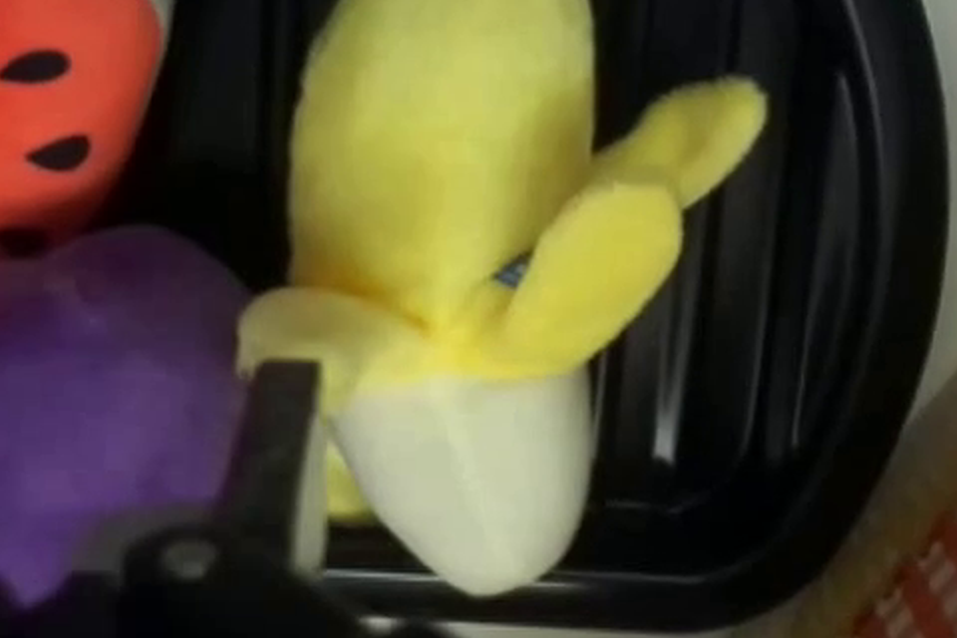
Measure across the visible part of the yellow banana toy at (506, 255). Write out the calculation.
Actual size ≈ 6.7 cm
Edge pixels: (290, 154), (636, 317)
Apparent size = √((636 - 290)² + (317 - 154)²) = 382 px
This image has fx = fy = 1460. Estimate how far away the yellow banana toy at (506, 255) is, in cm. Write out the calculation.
Distance = focal length × actual size / apparent size = 1460 × 6.7 / 382 = 25.6 cm
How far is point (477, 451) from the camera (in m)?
0.26
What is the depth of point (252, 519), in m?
0.12
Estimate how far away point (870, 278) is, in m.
0.28
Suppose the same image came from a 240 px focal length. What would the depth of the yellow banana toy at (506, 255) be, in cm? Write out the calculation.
Distance = focal length × actual size / apparent size = 240 × 6.7 / 382 = 4.2 cm
